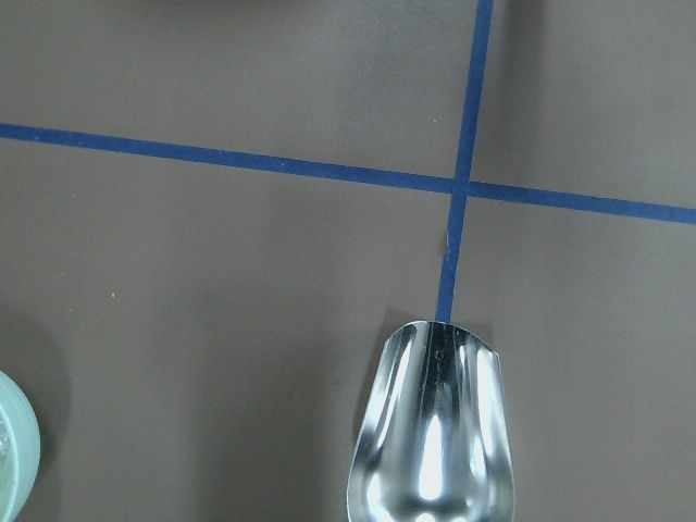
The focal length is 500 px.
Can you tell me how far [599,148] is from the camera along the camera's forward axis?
330 millimetres

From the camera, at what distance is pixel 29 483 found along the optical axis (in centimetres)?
31.4

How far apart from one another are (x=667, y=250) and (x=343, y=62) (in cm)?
24.6

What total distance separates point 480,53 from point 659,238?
169 millimetres

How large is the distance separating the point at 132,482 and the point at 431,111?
319 millimetres

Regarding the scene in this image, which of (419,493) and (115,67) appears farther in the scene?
(115,67)

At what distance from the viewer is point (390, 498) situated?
0.30m

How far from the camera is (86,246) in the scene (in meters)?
0.34

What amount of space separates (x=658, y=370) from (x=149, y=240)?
347mm

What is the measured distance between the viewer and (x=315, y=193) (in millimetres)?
336

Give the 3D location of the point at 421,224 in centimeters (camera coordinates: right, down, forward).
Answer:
(4.8, -2.3, 33.3)

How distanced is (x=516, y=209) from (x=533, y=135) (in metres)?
0.05

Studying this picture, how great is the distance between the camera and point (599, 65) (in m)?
0.33

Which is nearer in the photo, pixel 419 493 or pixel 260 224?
pixel 419 493

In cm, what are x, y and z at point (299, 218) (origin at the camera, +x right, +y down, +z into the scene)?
(-3.3, -2.8, 33.7)

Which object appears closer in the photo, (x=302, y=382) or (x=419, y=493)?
(x=419, y=493)

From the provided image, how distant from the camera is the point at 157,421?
1.108 feet

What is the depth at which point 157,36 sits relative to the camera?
343 millimetres

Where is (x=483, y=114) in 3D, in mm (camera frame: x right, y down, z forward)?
(89, -96, 333)

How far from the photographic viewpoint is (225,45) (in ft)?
1.12

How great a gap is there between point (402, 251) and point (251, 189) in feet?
0.36
